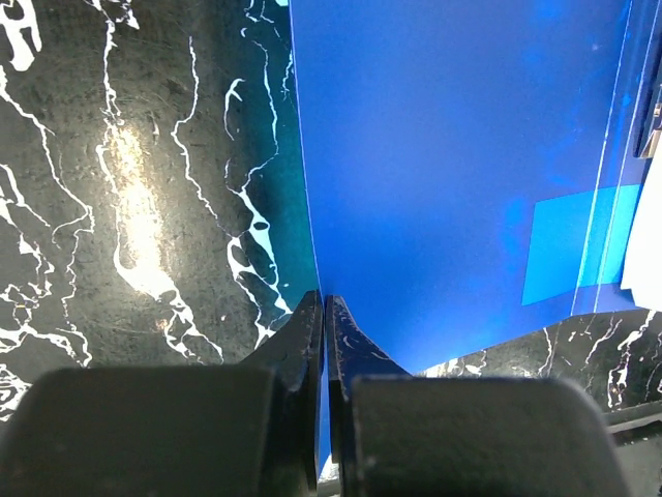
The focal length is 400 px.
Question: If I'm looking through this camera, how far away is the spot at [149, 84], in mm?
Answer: 175 millimetres, roughly.

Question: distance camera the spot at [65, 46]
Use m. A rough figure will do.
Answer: Close to 0.16 metres.

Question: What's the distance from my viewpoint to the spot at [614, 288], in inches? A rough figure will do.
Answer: That's 11 inches.

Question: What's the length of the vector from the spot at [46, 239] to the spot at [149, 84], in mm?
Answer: Somewhere around 88 millimetres.

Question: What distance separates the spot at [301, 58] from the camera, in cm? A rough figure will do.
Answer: Around 18 centimetres.

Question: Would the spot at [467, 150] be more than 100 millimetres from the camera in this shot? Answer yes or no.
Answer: Yes

